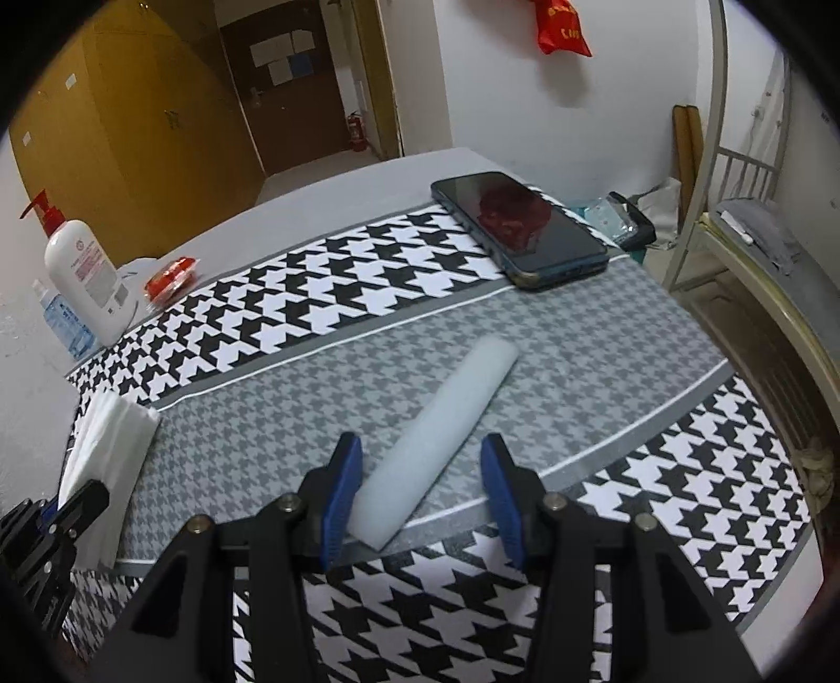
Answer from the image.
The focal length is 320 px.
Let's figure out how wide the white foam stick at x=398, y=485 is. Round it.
2 cm
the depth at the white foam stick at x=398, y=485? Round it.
12 cm
